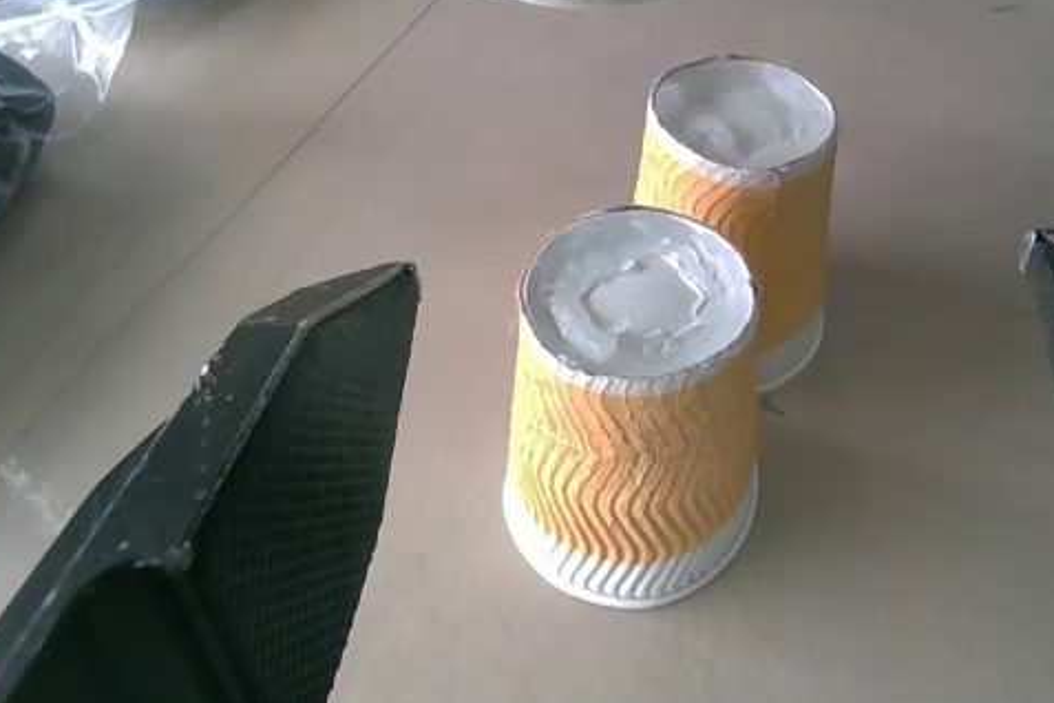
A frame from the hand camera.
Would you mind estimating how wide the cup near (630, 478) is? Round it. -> 6 centimeters
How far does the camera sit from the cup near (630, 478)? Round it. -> 20 centimeters
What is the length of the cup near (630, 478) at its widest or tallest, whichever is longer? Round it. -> 10 centimeters
